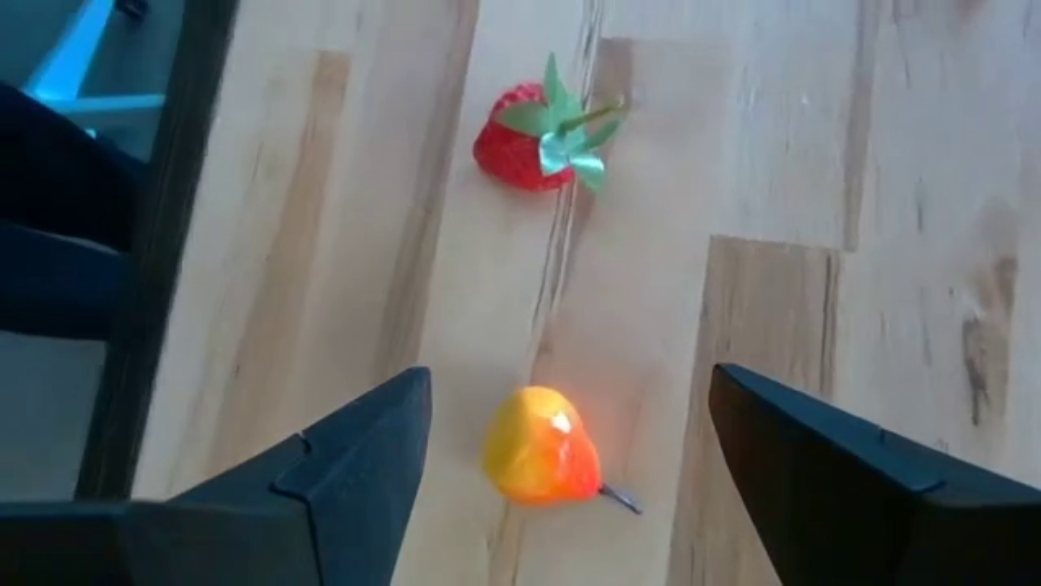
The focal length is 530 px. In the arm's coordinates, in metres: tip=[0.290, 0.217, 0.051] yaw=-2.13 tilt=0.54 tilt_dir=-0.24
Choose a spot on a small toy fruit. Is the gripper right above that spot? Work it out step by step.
Small toy fruit: pixel (540, 450)
Going straight down, the gripper lands at: (599, 379)
Error right in the picture ≈ -0.014 m
Error up in the picture ≈ -0.018 m
Picture right, in the arm's axes = (cos(yaw), sin(yaw)) = (cos(-2.13), sin(-2.13)) = (-0.531, -0.848)
Picture up, in the arm's axes = (-sin(yaw), cos(yaw)) = (0.848, -0.531)
Move = error right * picture right + error up * picture up = -0.014 * (-0.531, -0.848) + (-0.018) * (0.848, -0.531) = (-0.008, 0.021) m
New position = tip + move = (0.290, 0.217) + (-0.008, 0.021) = (0.282, 0.238) m
Length of the move = sqrt((-0.008)^2 + 0.021^2) = 0.022 m
Lined up (within 0.02 m)? 0.022 >= 0.02, so no
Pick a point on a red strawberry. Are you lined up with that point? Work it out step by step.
Red strawberry: pixel (505, 147)
Going straight down, the gripper lands at: (599, 379)
Error right in the picture ≈ -0.024 m
Error up in the picture ≈ 0.066 m
Picture right, in the arm's axes = (cos(yaw), sin(yaw)) = (cos(-2.13), sin(-2.13)) = (-0.531, -0.848)
Picture up, in the arm's axes = (-sin(yaw), cos(yaw)) = (0.848, -0.531)
Move = error right * picture right + error up * picture up = -0.024 * (-0.531, -0.848) + 0.066 * (0.848, -0.531) = (0.069, -0.015) m
New position = tip + move = (0.290, 0.217) + (0.069, -0.015) = (0.359, 0.202) m
Length of the move = sqrt(0.069^2 + (-0.015)^2) = 0.071 m
Lined up (within 0.02 m)? 0.071 >= 0.02, so no
